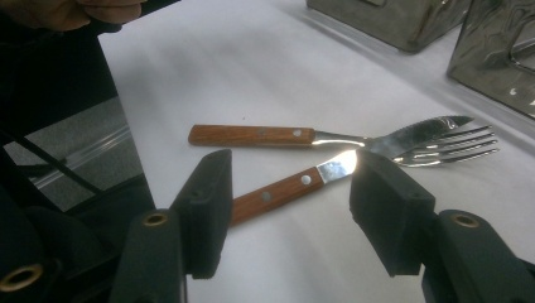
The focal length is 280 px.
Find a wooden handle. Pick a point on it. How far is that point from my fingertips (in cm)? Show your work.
Where the fingertips would meet: pixel (288, 167), depth ≈ 11.2 cm
Wooden handle: pixel (255, 203), depth ≈ 16.7 cm
Ahead = object depth - fingertip depth = 16.7 - 11.2 = 5.5 cm
Right of the fingertips ≈ -1.6 cm
Down from the fingertips ≈ 2.5 cm
Straight-line distance = √(ahead² + right² + down²) = √(5.5² + (-1.6)² + 2.5²) = 6.2 cm
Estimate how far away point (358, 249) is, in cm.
15.0
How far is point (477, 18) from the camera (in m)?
0.168
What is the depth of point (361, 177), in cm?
9.5
